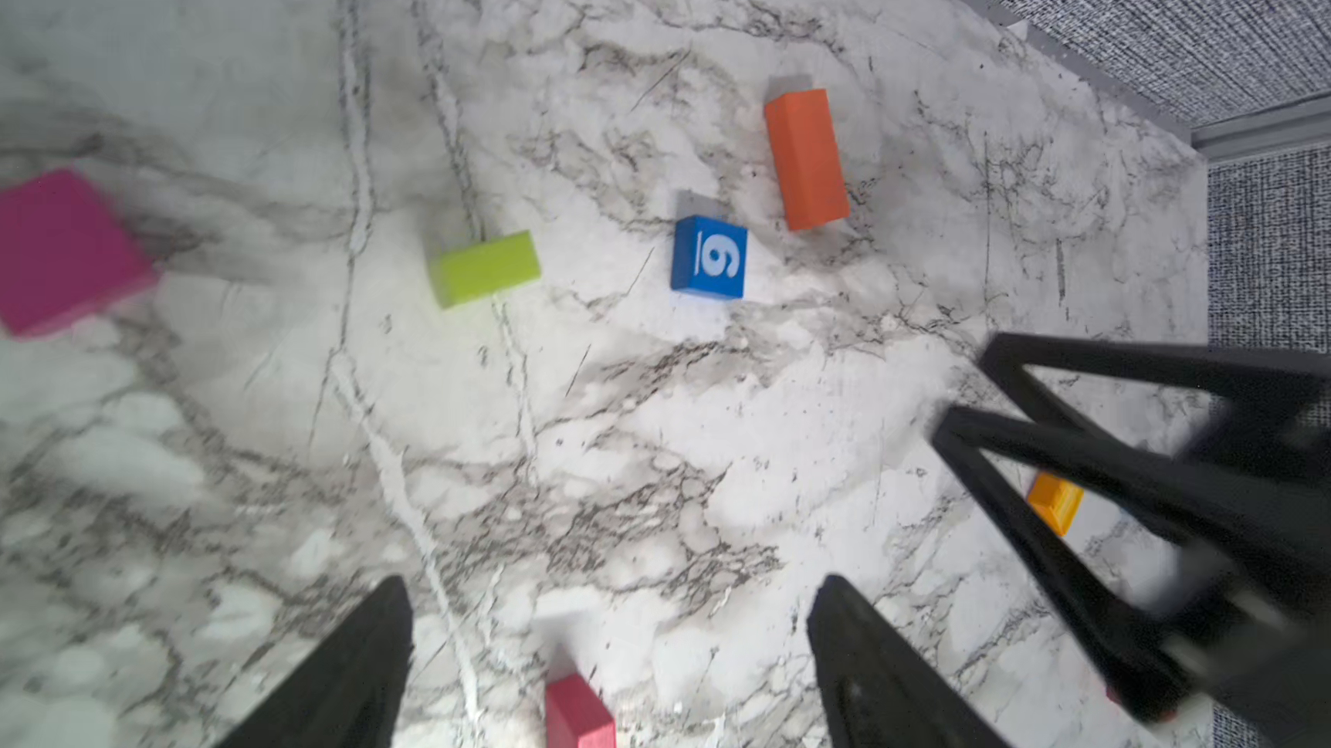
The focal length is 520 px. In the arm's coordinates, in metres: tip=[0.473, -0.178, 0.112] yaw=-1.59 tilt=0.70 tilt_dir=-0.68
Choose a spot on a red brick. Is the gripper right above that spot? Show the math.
Red brick: at (577, 715)
Spot straight below the gripper: (472, 479)
Error right in the picture ~ 0.033 m
Error up in the picture ~ -0.075 m
Picture right, in the arm's axes = (cos(yaw), sin(yaw)) = (cos(-1.59), sin(-1.59)) = (-0.019, -1.000)
Picture up, in the arm's axes = (-sin(yaw), cos(yaw)) = (1.000, -0.019)
Move = error right * picture right + error up * picture up = 0.033 * (-0.019, -1.000) + (-0.075) * (1.000, -0.019) = (-0.076, -0.032) m
Target = tip + move = (0.473, -0.178) + (-0.076, -0.032) = (0.397, -0.210) m
Length of the move = sqrt((-0.076)**2 + (-0.032)**2) = 0.082 m
Lined up (within 0.02 m)? 0.082 >= 0.02, so no
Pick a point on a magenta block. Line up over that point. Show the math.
Magenta block: at (41, 250)
Spot straight below the gripper: (472, 479)
Error right in the picture ~ -0.109 m
Error up in the picture ~ 0.067 m
Picture right, in the arm's axes = (cos(yaw), sin(yaw)) = (cos(-1.59), sin(-1.59)) = (-0.019, -1.000)
Picture up, in the arm's axes = (-sin(yaw), cos(yaw)) = (1.000, -0.019)
Move = error right * picture right + error up * picture up = -0.109 * (-0.019, -1.000) + 0.067 * (1.000, -0.019) = (0.069, 0.108) m
Target = tip + move = (0.473, -0.178) + (0.069, 0.108) = (0.542, -0.070) m
Length of the move = sqrt(0.069**2 + 0.108**2) = 0.128 m
Already lined up (within 0.02 m)? 0.128 >= 0.02, so no
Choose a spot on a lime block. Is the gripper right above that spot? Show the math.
Lime block: at (486, 266)
Spot straight below the gripper: (472, 479)
Error right in the picture ~ -0.003 m
Error up in the picture ~ 0.068 m
Picture right, in the arm's axes = (cos(yaw), sin(yaw)) = (cos(-1.59), sin(-1.59)) = (-0.019, -1.000)
Picture up, in the arm's axes = (-sin(yaw), cos(yaw)) = (1.000, -0.019)
Move = error right * picture right + error up * picture up = -0.003 * (-0.019, -1.000) + 0.068 * (1.000, -0.019) = (0.068, 0.002) m
Target = tip + move = (0.473, -0.178) + (0.068, 0.002) = (0.541, -0.176) m
Length of the move = sqrt(0.068**2 + 0.002**2) = 0.068 m
Lined up (within 0.02 m)? 0.068 >= 0.02, so no
